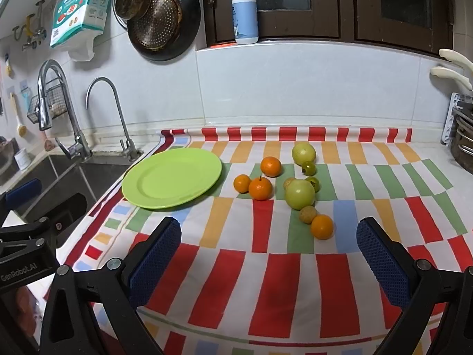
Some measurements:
The smooth orange at pixel column 260, row 189 is the destination. Which way should the green plate at pixel column 170, row 178 be pushed: left or right? Answer: right
To bring the soap bottle to the green plate at pixel column 170, row 178, is the motion to the right or to the left in the image? Answer: left
is the smooth orange at pixel column 260, row 189 less than 0.6 inches across
Write 1 for yes and 0 for no. Answer: 0
